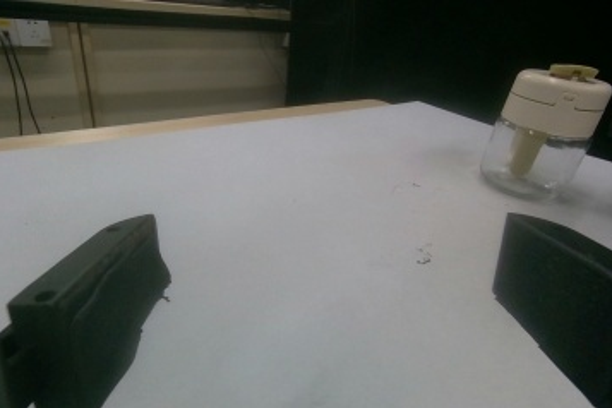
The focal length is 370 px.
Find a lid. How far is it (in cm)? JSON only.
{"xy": [558, 100], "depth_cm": 32.8}
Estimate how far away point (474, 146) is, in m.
0.501
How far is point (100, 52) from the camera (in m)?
1.328
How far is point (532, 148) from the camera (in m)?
0.353
